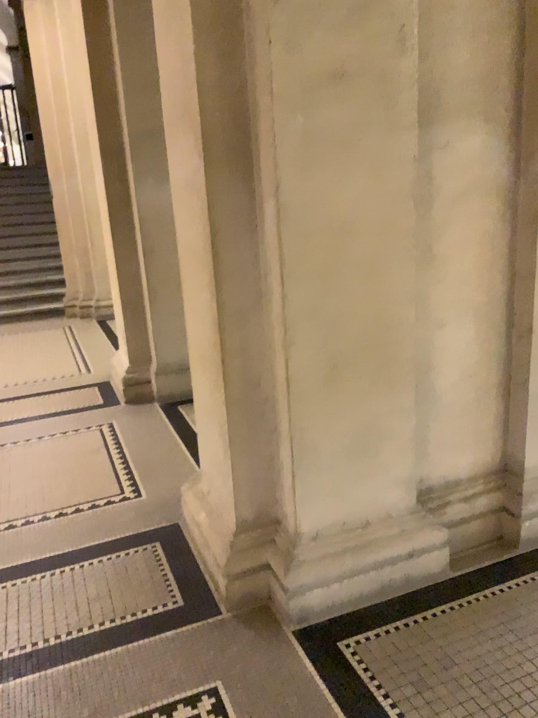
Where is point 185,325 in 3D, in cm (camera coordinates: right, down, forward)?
(-34, -10, 244)

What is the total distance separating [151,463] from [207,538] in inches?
42.8

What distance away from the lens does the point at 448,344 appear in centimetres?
241

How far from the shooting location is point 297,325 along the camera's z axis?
2.06 meters

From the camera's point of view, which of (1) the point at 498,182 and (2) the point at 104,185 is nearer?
(1) the point at 498,182

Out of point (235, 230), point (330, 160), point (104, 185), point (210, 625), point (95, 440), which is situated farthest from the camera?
point (104, 185)

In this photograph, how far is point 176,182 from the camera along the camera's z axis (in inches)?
84.4

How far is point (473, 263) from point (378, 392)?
65 cm

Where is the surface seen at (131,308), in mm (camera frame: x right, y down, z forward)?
(-1042, -326, 4605)

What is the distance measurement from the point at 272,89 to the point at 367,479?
1417 mm

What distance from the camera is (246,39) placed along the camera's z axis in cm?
191

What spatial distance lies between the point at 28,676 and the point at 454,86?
252 cm

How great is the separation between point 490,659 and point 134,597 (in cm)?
133

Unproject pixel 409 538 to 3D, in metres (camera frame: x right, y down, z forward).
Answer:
(0.55, 0.73, 2.35)

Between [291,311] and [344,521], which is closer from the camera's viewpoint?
[291,311]

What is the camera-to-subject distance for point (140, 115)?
4.18 meters

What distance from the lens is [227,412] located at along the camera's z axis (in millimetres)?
2213

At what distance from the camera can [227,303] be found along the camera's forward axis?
214 cm

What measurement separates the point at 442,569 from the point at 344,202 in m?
1.52

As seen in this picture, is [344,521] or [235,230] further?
[344,521]

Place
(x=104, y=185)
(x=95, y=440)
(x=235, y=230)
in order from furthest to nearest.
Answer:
(x=104, y=185) > (x=95, y=440) > (x=235, y=230)

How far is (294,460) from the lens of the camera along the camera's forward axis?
2.21m

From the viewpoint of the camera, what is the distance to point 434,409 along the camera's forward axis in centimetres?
245
